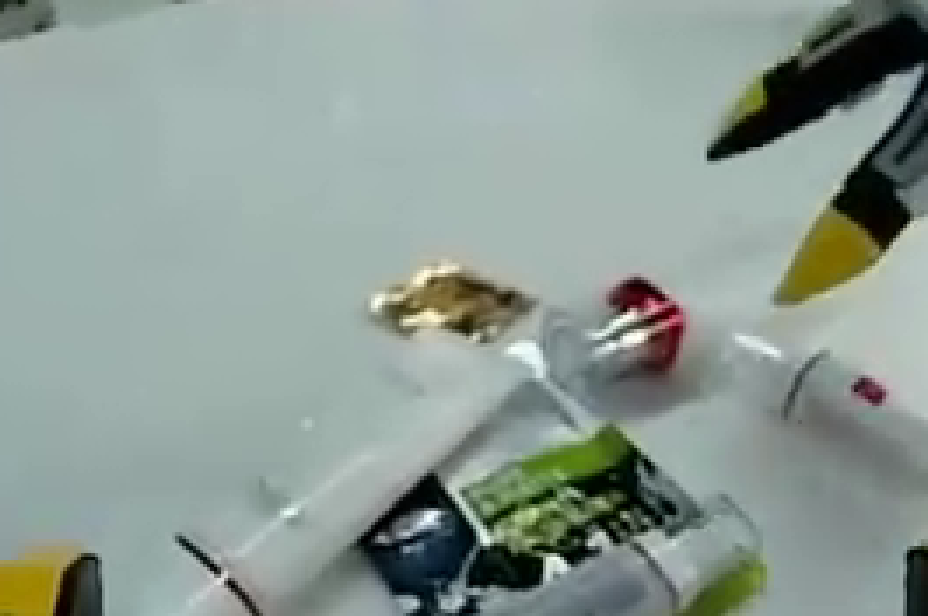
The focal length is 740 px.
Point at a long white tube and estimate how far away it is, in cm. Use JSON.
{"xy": [341, 523], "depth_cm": 24.3}
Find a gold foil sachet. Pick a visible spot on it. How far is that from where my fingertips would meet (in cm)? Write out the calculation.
Where the fingertips would meet: pixel (469, 530), depth ≈ 12.4 cm
Gold foil sachet: pixel (446, 306), depth ≈ 38.4 cm
Forward = object depth − fingertip depth = 38.4 − 12.4 = 26.0 cm
Right of the fingertips ≈ -1.7 cm
Down from the fingertips ≈ -1.9 cm
Straight-line distance = √(forward² + right² + down²) = √(26.0² + (-1.7)² + (-1.9)²) = 26.1 cm
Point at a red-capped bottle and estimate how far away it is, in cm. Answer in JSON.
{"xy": [621, 330], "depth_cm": 32.0}
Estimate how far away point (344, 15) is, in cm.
91.6
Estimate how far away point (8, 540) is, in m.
0.239
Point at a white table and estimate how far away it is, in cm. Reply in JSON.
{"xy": [166, 190], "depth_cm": 49.7}
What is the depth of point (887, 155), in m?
0.260
